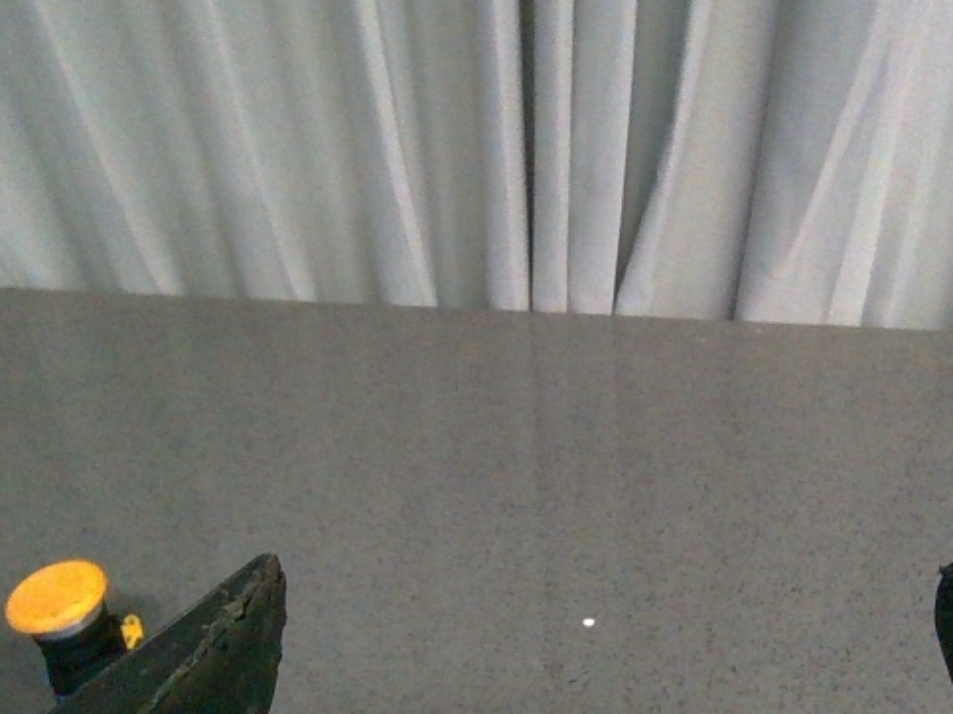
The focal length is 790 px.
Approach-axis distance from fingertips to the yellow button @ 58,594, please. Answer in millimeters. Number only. 166
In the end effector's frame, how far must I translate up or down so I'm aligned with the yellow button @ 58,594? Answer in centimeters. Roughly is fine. down: 16
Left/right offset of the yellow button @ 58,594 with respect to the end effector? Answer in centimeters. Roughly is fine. left: 21
